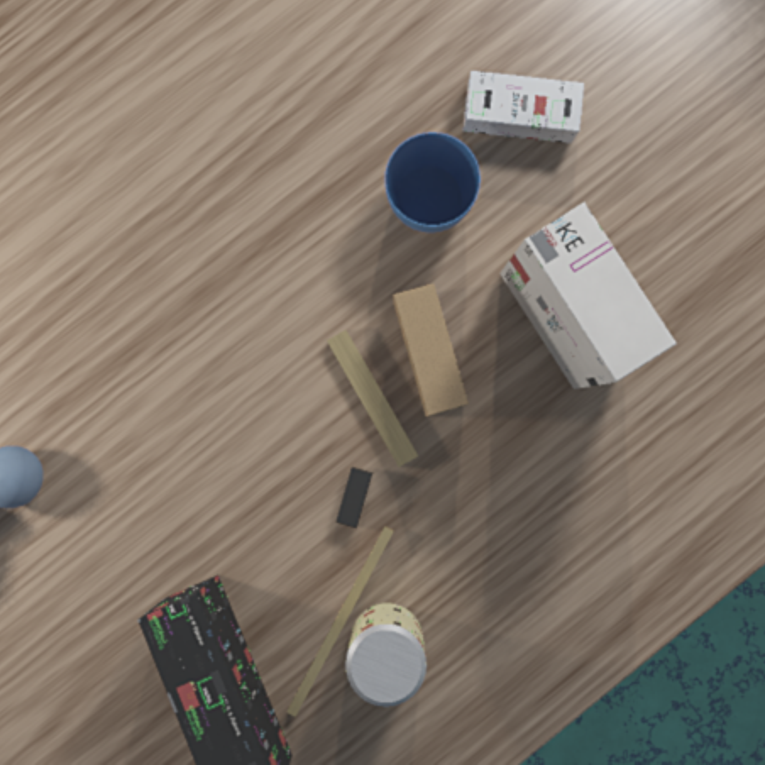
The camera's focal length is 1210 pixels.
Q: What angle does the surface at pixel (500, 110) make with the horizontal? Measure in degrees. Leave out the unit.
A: 0
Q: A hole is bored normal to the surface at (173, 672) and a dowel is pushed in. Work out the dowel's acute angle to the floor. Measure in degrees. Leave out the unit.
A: 90
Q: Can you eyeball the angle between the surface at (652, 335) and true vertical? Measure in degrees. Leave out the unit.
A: 90
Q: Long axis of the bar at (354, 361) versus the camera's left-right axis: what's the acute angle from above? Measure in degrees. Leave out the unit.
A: 60
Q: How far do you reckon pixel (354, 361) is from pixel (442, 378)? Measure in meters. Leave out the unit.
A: 0.10
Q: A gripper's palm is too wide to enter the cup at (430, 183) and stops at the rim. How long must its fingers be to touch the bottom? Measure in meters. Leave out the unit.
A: 0.09
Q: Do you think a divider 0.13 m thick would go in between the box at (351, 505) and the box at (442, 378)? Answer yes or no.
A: no
